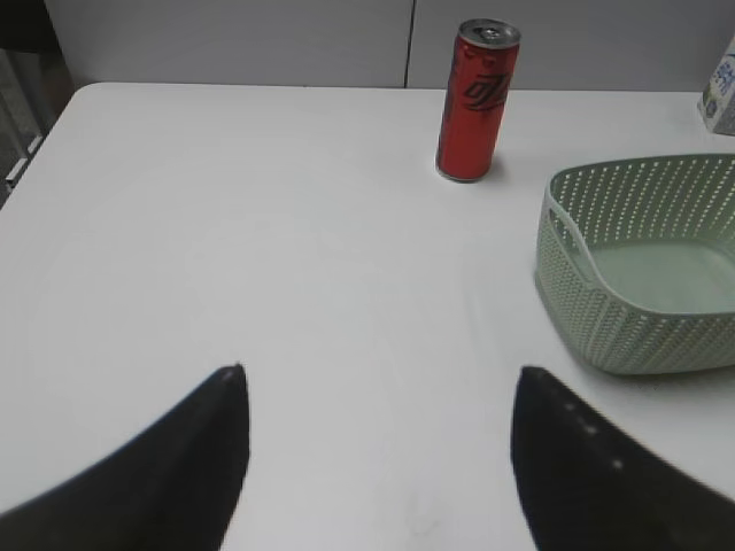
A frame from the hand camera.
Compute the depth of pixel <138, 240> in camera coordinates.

48.8 centimeters

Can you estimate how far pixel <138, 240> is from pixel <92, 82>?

30.0 centimeters

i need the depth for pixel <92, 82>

67.7 centimeters

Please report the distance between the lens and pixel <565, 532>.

9.2 centimeters

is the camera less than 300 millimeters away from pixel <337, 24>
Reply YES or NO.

NO

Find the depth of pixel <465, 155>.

54.6 centimeters

